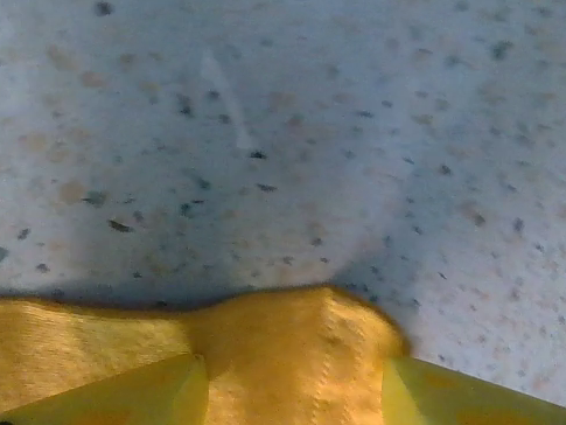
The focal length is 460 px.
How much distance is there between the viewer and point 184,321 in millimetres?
91

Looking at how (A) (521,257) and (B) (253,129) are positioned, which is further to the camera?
(A) (521,257)

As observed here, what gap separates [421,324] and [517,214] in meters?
0.037

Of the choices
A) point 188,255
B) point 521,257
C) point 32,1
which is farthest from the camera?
point 521,257

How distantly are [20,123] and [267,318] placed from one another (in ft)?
0.194

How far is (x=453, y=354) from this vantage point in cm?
12.4

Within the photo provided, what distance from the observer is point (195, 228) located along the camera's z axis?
3.45 inches

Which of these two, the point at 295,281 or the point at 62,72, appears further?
the point at 295,281

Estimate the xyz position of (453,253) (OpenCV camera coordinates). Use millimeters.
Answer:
(42, 10, 111)

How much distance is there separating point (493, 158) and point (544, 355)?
0.238 feet

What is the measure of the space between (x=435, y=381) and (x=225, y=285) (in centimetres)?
4.4

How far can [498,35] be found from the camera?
0.094 m

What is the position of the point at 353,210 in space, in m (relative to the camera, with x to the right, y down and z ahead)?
(0.015, 0.000, 0.097)

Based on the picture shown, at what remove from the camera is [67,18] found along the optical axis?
69 mm

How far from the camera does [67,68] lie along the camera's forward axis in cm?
7.1

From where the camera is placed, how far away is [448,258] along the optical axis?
0.363 feet

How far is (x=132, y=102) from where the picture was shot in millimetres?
76

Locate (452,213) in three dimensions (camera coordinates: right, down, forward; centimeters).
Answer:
(4.0, 0.0, 10.6)

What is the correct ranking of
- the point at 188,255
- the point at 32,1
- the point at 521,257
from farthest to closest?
1. the point at 521,257
2. the point at 188,255
3. the point at 32,1

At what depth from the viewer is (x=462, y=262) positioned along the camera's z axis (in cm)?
11.3

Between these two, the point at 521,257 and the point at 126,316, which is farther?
the point at 521,257

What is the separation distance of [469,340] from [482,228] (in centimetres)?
3.4
